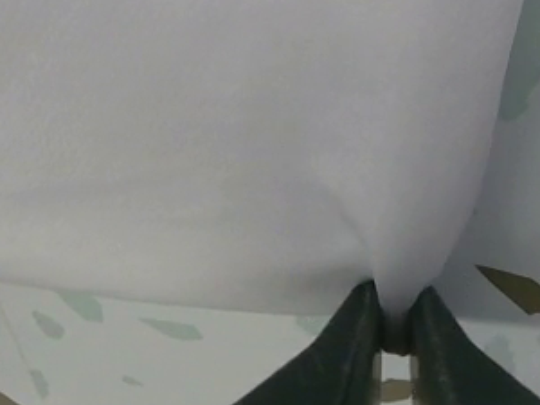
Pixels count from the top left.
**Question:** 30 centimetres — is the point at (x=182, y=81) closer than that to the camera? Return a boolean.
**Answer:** true

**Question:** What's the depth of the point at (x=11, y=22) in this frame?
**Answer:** about 14 centimetres

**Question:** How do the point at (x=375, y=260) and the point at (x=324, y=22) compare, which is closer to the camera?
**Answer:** the point at (x=324, y=22)

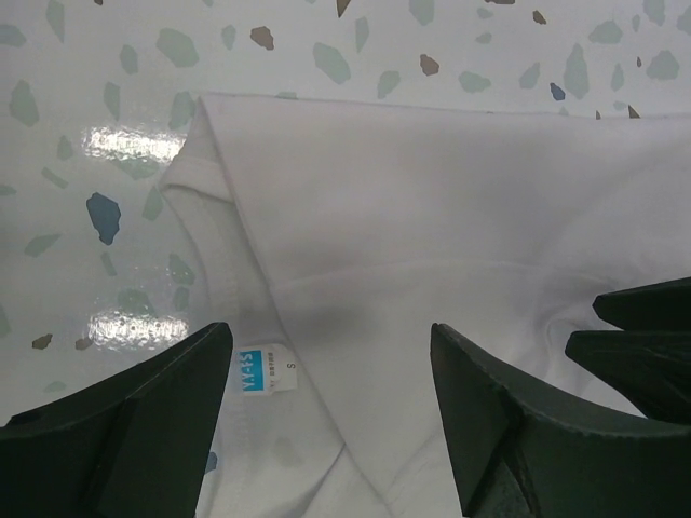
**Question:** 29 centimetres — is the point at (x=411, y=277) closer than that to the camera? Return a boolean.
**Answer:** true

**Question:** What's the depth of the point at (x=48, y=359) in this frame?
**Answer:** about 18 centimetres

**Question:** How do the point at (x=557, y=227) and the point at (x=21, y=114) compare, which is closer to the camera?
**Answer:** the point at (x=21, y=114)

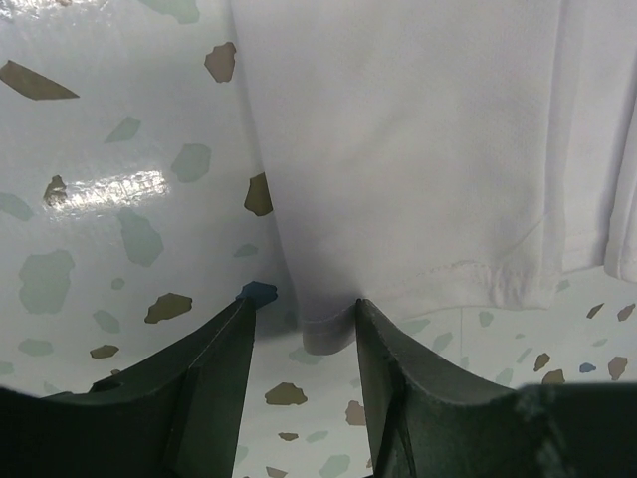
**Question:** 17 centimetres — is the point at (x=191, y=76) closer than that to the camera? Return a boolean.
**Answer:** true

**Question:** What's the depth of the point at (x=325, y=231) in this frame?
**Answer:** about 14 centimetres

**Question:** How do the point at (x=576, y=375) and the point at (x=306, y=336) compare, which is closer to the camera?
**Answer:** the point at (x=306, y=336)

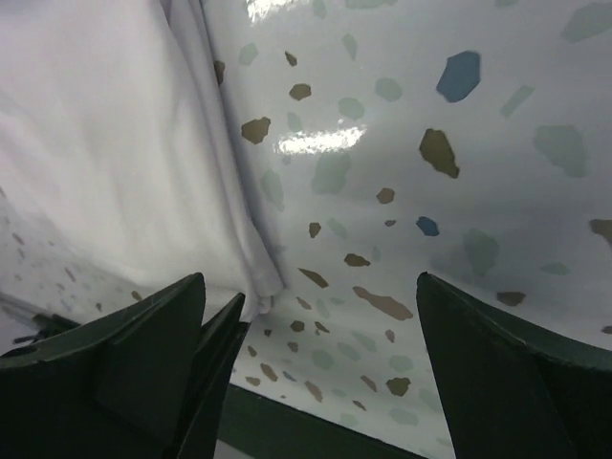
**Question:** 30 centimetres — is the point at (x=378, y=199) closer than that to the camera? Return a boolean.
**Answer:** true

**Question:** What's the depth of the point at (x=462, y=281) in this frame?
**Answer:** about 15 centimetres

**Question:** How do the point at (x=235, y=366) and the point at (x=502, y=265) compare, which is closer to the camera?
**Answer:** the point at (x=502, y=265)

